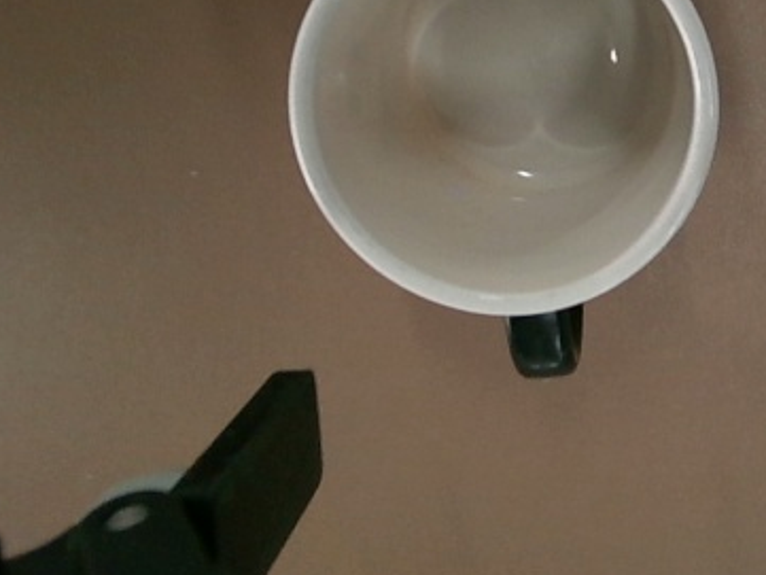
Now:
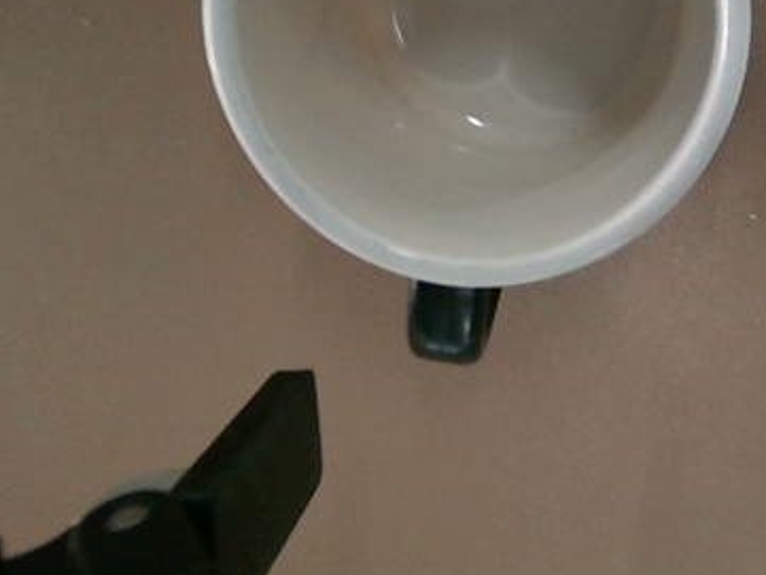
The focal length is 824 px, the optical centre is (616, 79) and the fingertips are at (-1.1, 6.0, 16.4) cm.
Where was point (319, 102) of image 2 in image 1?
[398, 194]
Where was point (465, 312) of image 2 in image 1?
[554, 332]
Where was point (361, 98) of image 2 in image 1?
[430, 180]
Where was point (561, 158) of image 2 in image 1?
[603, 187]
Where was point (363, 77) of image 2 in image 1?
[427, 161]
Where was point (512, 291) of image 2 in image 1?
[591, 305]
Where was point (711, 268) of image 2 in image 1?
[759, 247]
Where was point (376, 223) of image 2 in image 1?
[465, 279]
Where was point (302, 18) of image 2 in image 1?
[368, 130]
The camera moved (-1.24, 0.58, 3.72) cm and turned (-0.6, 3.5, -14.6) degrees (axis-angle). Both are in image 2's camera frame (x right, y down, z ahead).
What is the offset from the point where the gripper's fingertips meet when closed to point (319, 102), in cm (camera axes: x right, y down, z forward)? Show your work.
Same point in image 1: (398, 194)
Lens distortion: small
With the camera's turn undone = (398, 194) rotated by (0.6, -3.5, 14.6) degrees = (323, 121)
Shift in y = 121 − 102 = 19 px
Pixels from centre = 121 − 79 = 42 px
Depth = (focal length × move down − pixels from centre × move ahead) ÷ shift = (824 × 0.58 − 42 × 3.72) ÷ 19 = (477.92 − 156.24) ÷ 19 = 321.68 ÷ 19 = 16.9 cm
Right of the camera = (x − centre x) × depth ÷ focal length = (319 − 616) × 16.9 ÷ 824 = -6.1 cm
Down from the camera = (y − centre y) × depth ÷ focal length = (102 − 79) × 16.9 ÷ 824 = 0.5 cm
From the fingertips = (right, down, depth) − fingertips = (-6.1, 0.5, 16.9) − (-1.1, 6.0, 16.4) = (-5.0, -5.5, 0.5) cm
Between the fingers? no
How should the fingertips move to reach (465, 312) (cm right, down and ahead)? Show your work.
Same point in image 1: (554, 332)
Lens distortion: small
With the camera's turn undone = (554, 332) rotated by (0.6, -3.5, 14.6) degrees = (443, 295)
Shift in x = 443 − 465 = -22 px
Pixels from centre = 443 − 616 = -173 px
Depth = (focal length × move right − pixels from centre × move ahead) ÷ shift = (824 × (-1.24) − (-173) × 3.72) ÷ (-22) = (-1021.76 − (-643.56)) ÷ (-22) = -378.2 ÷ (-22) = 17.2 cm
Right of the camera = (x − centre x) × depth ÷ focal length = (465 − 616) × 17.2 ÷ 824 = -3.2 cm
Down from the camera = (y − centre y) × depth ÷ focal length = (312 − 79) × 17.2 ÷ 824 = 4.9 cm
From the fingertips = (right, down, depth) − fingertips = (-3.2, 4.9, 17.2) − (-1.1, 6.0, 16.4) = (-2.1, -1.1, 0.8) cm
Between the fingers? maybe
